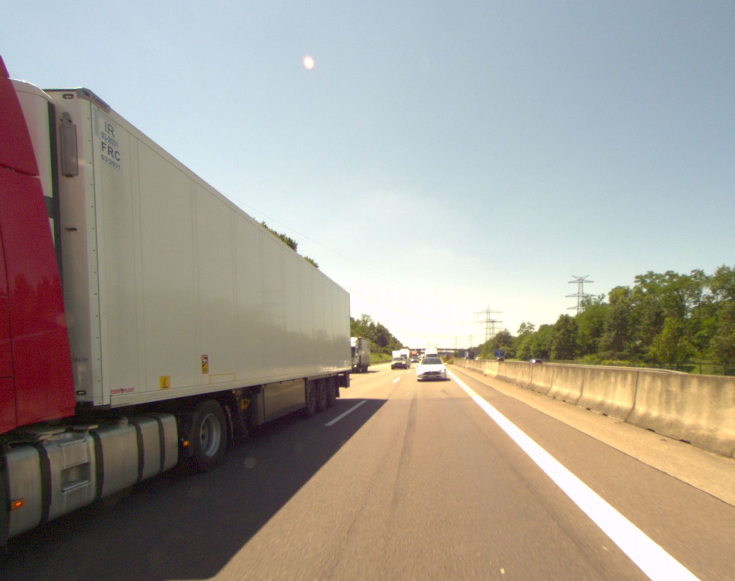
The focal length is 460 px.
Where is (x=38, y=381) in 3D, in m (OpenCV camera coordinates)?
(-2.60, 0.77, 4.03)

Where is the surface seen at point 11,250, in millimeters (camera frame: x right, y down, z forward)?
(-2677, -252, 4043)

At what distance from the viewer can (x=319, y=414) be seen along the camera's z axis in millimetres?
12949

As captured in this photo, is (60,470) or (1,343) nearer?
(1,343)

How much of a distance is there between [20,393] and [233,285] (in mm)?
3961

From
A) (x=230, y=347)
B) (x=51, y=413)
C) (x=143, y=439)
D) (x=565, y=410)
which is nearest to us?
(x=51, y=413)

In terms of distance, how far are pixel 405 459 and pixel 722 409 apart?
4939 mm

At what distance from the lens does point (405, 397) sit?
57.6ft

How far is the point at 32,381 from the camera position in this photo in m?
3.99

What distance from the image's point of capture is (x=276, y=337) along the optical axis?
370 inches

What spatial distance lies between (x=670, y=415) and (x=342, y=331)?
422 inches

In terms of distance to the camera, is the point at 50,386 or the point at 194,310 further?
the point at 194,310

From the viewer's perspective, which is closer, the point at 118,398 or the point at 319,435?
the point at 118,398

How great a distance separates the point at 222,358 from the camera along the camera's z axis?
277 inches

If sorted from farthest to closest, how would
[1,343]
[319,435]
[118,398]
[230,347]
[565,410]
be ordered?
[565,410]
[319,435]
[230,347]
[118,398]
[1,343]

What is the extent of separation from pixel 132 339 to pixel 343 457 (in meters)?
3.77

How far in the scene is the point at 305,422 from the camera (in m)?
11.9

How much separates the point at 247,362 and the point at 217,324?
1.20m

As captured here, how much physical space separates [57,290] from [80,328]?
515 mm

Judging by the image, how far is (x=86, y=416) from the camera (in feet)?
14.9

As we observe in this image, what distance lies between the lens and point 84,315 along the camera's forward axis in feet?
15.5

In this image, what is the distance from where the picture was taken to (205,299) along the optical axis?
6.67m

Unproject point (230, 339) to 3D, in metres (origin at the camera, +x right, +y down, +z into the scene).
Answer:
(-2.03, 0.80, 7.38)
